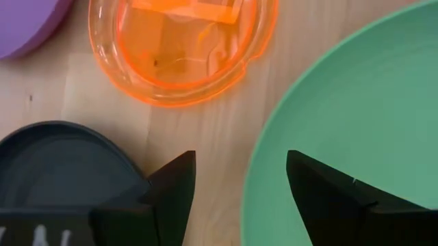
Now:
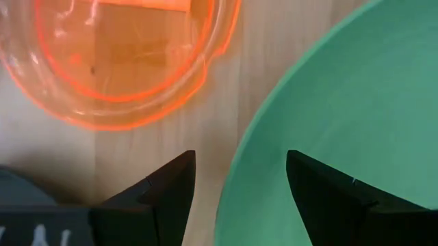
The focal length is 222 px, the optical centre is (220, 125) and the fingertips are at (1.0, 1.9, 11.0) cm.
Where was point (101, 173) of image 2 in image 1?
[152, 141]
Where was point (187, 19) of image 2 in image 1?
[232, 31]
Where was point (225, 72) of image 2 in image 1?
[258, 72]
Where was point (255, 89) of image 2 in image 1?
[278, 89]
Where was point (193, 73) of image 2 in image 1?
[233, 71]
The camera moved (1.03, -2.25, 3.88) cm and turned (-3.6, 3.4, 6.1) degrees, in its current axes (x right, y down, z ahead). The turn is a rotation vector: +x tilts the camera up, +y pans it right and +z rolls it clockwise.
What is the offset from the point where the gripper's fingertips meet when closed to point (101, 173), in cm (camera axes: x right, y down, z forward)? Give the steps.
In image 1: (152, 141)
Lens distortion: small
Without the rotation = (152, 141) rotated by (3.6, -3.4, -6.1) degrees = (139, 135)
Parallax in x = 139 - 101 = 38 px
Pixels from centre = 139 - 220 = -81 px
Depth = (focal length * move right - pixels from centre * move ahead) / parallax = (222 * 1.03 - (-81) * 3.88) / 38 = (228.66 - (-314.28)) / 38 = 542.94 / 38 = 14.3 cm
Right of the camera = (x - centre x) * depth / focal length = (101 - 220) * 14.3 / 222 = -7.7 cm
Down from the camera = (y - centre y) * depth / focal length = (173 - 125) * 14.3 / 222 = 3.1 cm
Offset = (right, down, depth) - fingertips = (-7.7, 3.1, 14.3) - (1.0, 1.9, 11.0) = (-8.7, 1.2, 3.3) cm
Would the fingertips close on that exact spot? no
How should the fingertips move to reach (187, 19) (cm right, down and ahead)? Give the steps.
In image 1: (232, 31)
Lens distortion: small
Without the rotation = (232, 31) rotated by (3.6, -3.4, -6.1) degrees = (208, 14)
Parallax in x = 208 - 187 = 21 px
Pixels from centre = 208 - 220 = -12 px
Depth = (focal length * move right - pixels from centre * move ahead) / parallax = (222 * 1.03 - (-12) * 3.88) / 21 = (228.66 - (-46.56)) / 21 = 275.22 / 21 = 13.1 cm
Right of the camera = (x - centre x) * depth / focal length = (187 - 220) * 13.1 / 222 = -1.9 cm
Down from the camera = (y - centre y) * depth / focal length = (19 - 125) * 13.1 / 222 = -6.3 cm
Offset = (right, down, depth) - fingertips = (-1.9, -6.3, 13.1) - (1.0, 1.9, 11.0) = (-2.9, -8.2, 2.1) cm
Would the fingertips close on that exact spot? no
